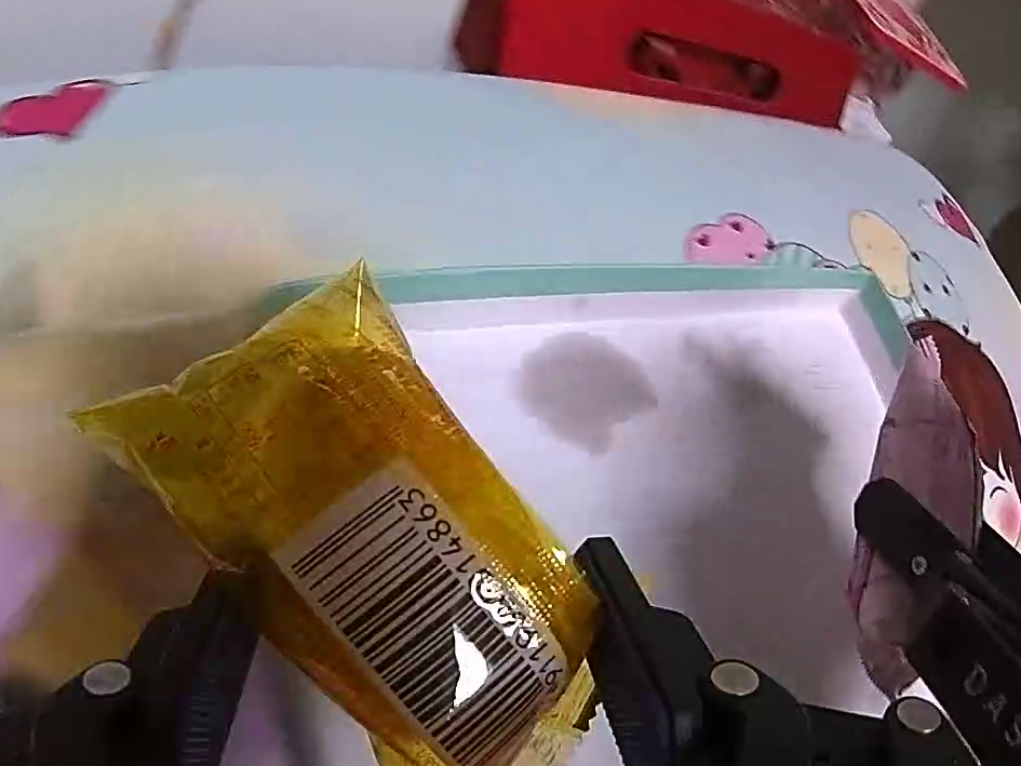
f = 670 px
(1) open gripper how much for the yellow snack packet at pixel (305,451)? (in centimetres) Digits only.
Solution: 4.6
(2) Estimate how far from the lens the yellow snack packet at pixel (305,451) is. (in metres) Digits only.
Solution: 0.105
